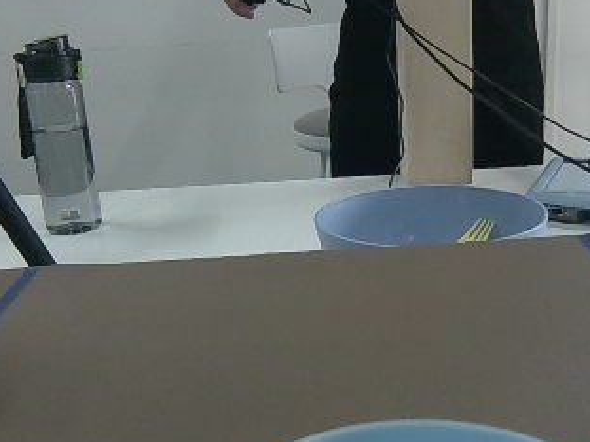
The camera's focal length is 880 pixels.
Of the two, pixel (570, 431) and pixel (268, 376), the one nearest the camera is pixel (570, 431).
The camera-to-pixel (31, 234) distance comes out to 34 inches.
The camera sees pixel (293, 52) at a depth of 80 inches.
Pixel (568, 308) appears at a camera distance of 20 inches.
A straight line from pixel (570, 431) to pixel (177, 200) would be 37 inches long.
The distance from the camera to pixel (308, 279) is 23 inches.
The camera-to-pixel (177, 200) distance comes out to 49 inches.
